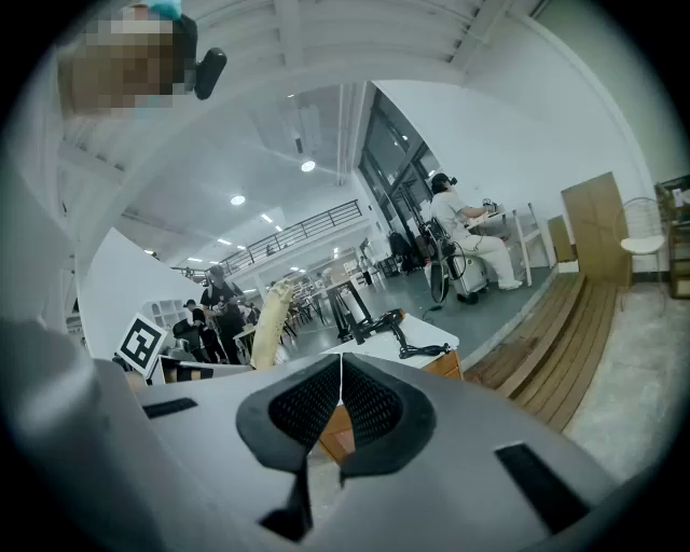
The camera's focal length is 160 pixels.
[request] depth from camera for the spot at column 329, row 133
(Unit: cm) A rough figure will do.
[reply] 428 cm
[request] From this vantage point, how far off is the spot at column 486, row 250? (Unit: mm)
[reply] 1287 mm
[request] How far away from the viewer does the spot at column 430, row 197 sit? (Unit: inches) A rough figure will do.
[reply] 126 in
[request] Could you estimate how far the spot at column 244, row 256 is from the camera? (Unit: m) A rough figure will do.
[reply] 6.51 m
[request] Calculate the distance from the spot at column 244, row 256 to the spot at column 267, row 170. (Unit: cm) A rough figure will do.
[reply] 368 cm
